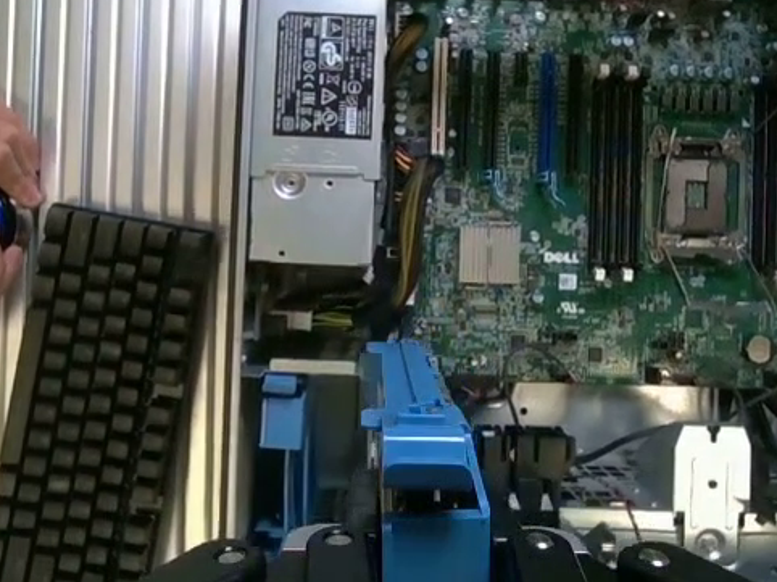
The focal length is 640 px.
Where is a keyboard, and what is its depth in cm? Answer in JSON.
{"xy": [92, 415], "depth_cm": 46.0}
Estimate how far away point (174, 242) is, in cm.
46.6
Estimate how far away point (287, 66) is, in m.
0.327
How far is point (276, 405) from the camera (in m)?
0.333
